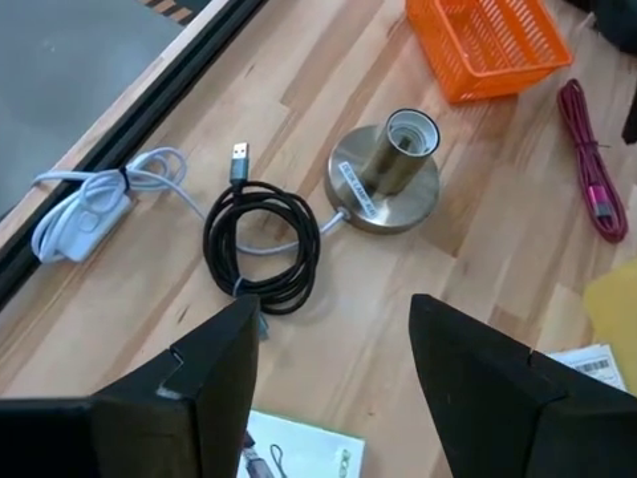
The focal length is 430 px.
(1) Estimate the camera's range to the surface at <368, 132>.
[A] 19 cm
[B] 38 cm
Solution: B
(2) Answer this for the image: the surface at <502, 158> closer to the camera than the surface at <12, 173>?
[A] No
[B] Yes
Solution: B
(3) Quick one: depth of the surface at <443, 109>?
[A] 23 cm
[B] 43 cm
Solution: B
